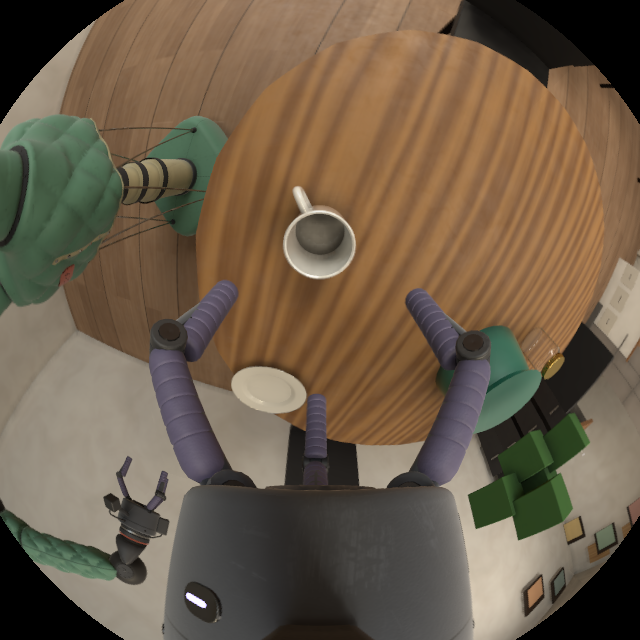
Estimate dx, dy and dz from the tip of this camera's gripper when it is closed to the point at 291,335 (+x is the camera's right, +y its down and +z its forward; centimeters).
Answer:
(-5.9, 2.2, 33.5)

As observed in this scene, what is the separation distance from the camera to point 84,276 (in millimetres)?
1154

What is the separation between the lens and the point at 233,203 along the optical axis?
1.027 feet

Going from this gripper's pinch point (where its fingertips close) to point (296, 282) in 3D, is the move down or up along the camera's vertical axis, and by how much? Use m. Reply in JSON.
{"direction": "up", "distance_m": 0.077}

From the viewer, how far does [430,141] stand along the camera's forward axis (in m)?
0.246

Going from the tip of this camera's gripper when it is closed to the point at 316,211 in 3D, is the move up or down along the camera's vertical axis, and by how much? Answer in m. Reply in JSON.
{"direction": "up", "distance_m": 0.137}

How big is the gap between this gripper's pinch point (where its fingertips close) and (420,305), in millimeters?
59

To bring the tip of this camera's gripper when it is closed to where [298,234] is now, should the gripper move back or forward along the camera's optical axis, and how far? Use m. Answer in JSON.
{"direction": "forward", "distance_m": 0.211}

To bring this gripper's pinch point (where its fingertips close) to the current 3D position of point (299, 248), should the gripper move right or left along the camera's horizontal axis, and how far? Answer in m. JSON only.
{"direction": "left", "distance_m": 0.032}

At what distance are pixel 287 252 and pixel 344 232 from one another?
11.5 centimetres

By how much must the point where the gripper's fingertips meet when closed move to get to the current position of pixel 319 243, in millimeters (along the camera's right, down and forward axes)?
(-1, -133, 220)

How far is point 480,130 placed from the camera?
216 mm

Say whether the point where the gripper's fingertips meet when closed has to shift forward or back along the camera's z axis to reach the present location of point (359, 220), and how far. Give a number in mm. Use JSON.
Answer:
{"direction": "forward", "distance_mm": 202}

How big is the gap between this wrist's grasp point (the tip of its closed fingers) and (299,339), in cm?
34.5

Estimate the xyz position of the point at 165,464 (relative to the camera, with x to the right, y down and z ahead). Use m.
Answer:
(-1.095, 1.024, 1.104)

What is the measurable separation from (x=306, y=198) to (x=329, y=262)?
10.1cm

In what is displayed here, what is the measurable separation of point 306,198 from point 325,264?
10.2cm

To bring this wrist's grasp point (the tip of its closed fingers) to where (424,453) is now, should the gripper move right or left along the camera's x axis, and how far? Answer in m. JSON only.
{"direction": "right", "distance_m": 0.029}

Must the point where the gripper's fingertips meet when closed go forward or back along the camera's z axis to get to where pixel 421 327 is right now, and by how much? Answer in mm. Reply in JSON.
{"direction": "back", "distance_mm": 36}

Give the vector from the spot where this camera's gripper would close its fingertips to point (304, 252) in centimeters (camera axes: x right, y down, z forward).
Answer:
(-2.5, -11.7, 21.6)
